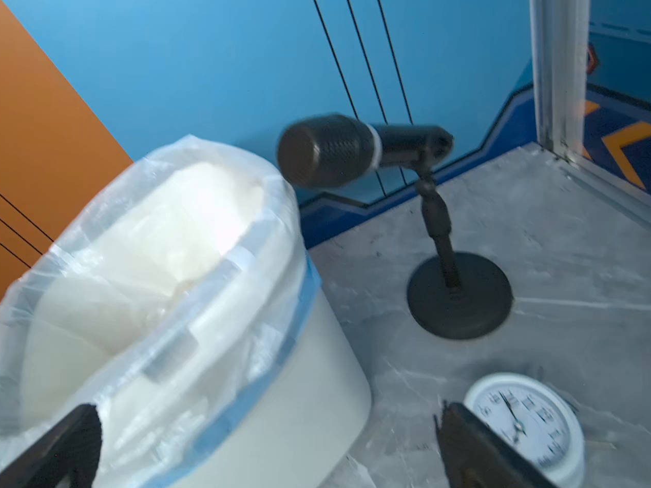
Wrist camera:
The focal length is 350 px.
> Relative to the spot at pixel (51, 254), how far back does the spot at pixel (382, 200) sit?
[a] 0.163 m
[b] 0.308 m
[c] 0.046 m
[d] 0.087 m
[b] 0.308 m
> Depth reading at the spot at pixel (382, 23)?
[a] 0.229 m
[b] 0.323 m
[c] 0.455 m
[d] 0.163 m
[c] 0.455 m
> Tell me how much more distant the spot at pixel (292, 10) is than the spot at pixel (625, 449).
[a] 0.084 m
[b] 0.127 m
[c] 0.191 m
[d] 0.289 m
[a] 0.084 m
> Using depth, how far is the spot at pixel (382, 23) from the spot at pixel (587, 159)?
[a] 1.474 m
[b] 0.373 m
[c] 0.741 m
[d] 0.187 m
[b] 0.373 m
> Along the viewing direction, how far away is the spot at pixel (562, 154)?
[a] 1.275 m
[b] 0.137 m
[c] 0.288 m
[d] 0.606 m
[d] 0.606 m
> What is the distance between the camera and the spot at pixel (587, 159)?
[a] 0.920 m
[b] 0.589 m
[b] 0.589 m
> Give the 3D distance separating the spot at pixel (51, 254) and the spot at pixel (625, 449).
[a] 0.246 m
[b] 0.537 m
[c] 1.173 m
[b] 0.537 m
